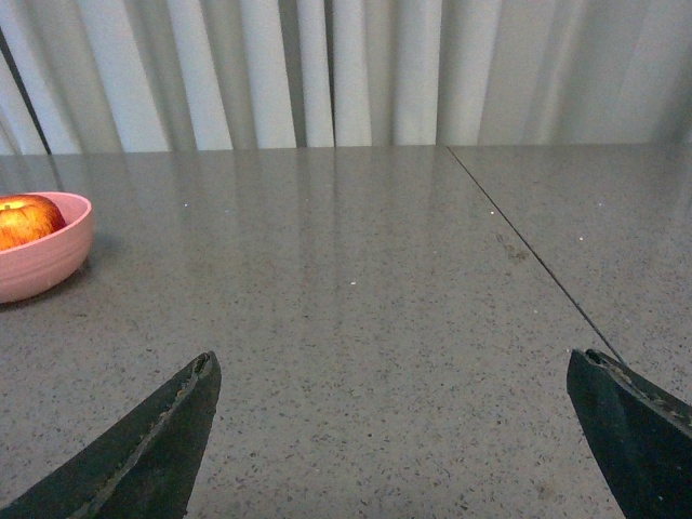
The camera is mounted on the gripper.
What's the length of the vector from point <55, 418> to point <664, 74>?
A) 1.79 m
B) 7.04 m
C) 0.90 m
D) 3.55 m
C)
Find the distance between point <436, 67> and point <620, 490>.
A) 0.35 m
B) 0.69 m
B)
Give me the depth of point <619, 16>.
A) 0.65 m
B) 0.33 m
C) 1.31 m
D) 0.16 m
A)
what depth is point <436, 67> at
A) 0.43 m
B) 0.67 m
B)
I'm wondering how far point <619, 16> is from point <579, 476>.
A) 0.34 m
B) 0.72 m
B)
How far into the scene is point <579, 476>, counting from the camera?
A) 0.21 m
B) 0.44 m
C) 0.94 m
A)
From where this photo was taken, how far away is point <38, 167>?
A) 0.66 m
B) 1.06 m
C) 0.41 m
A)
